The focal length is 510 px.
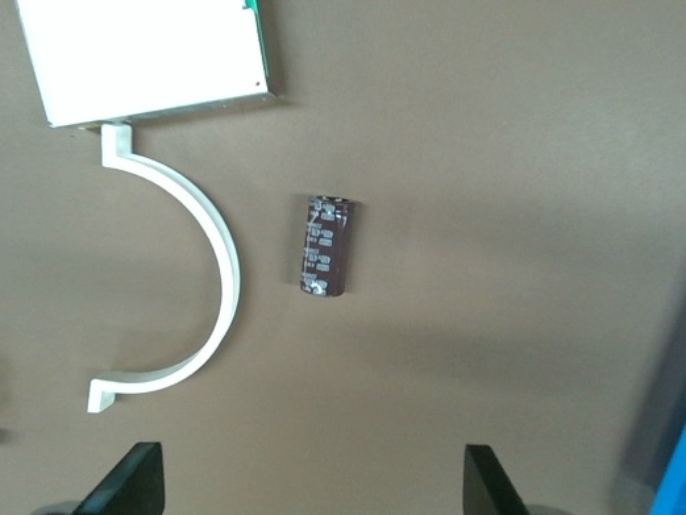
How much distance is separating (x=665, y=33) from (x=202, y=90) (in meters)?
0.283

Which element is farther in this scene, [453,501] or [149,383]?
[453,501]

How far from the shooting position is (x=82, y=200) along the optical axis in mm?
346

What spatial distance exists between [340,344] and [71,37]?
0.819 feet

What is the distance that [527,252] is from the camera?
34.8cm

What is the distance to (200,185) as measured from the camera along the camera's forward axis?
0.343 meters

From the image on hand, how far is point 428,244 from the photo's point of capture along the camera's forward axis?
0.348 m

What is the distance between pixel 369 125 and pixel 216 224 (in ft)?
0.383

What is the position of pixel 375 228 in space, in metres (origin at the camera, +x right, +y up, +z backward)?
(0.022, 0.019, -0.347)

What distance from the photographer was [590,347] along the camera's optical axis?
36.2 centimetres

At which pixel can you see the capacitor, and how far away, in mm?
[327,246], 321 mm

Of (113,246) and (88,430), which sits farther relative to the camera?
(88,430)

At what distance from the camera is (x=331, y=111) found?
1.085ft

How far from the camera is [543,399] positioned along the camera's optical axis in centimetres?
37.2

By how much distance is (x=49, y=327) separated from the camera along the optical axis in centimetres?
36.6

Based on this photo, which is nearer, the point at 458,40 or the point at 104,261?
the point at 458,40

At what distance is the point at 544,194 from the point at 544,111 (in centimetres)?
5.3

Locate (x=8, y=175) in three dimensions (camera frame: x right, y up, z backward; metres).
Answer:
(-0.225, 0.055, -0.344)
